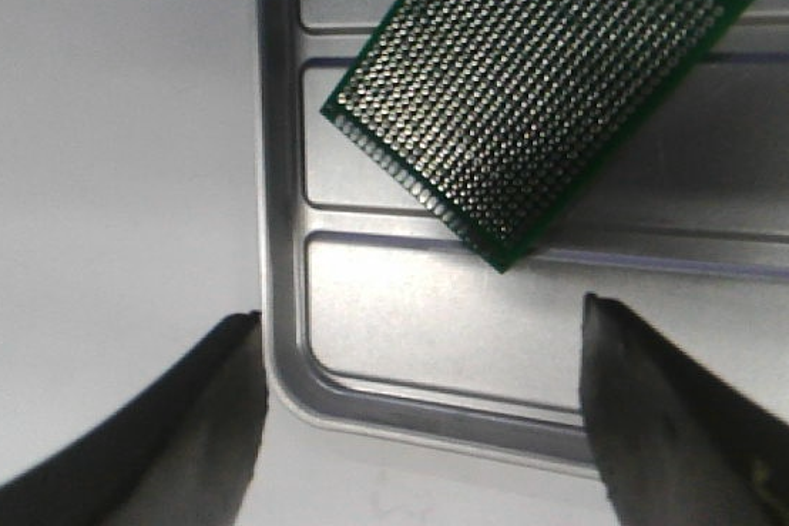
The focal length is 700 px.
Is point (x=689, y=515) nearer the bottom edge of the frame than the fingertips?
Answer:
Yes
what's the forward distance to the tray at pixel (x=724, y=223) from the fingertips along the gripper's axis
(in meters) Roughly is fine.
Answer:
0.04 meters
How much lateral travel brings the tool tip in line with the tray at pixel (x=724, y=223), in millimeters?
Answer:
Right 63 millimeters
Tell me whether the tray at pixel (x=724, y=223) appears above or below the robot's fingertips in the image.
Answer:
Above
